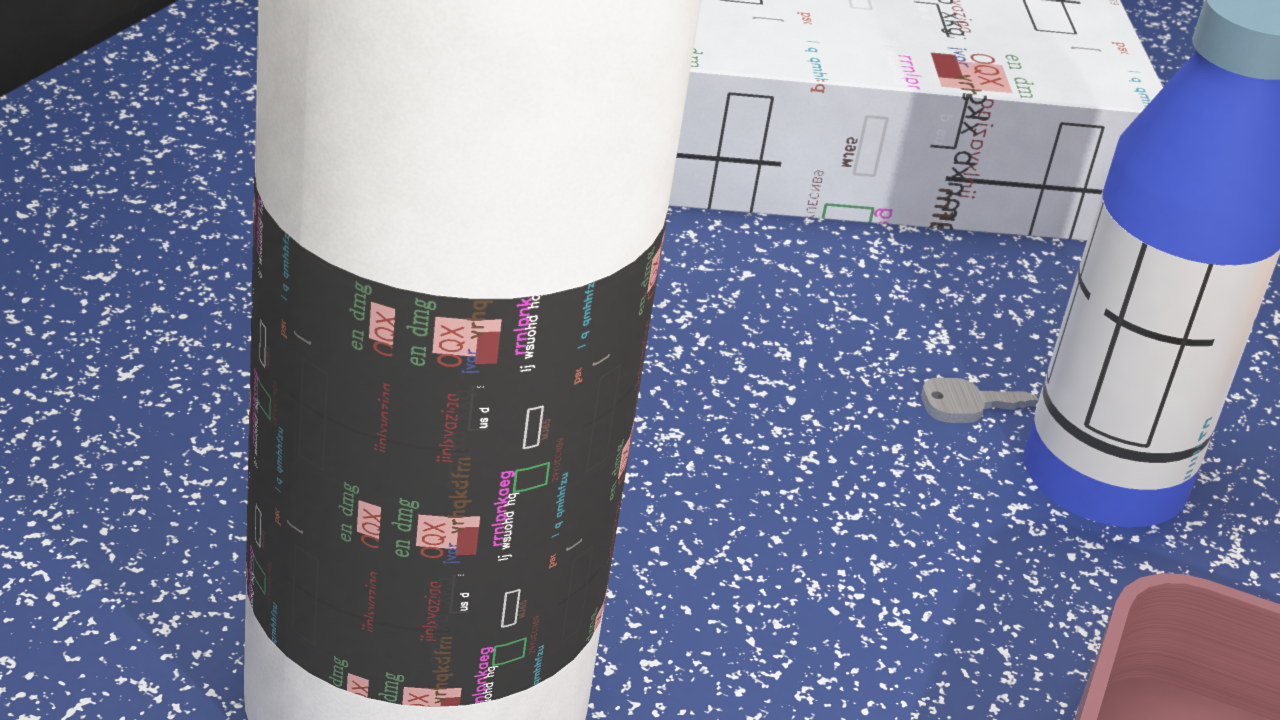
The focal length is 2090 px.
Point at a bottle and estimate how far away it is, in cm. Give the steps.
Location: (1168, 281)
Opposite edges: (1090, 231), (1267, 285)
Size in pixels = √((1267 - 1090)² + (285 - 231)²) = 185 px
Actual size ≈ 5.1 cm
Distance from the camera = focal length · actual size / size in pixels = 2090 · 5.1 / 185 = 57.6 cm
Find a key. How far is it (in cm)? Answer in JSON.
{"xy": [967, 400], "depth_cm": 66.4}
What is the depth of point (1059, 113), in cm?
72.5
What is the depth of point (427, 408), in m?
0.43
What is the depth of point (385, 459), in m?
0.44
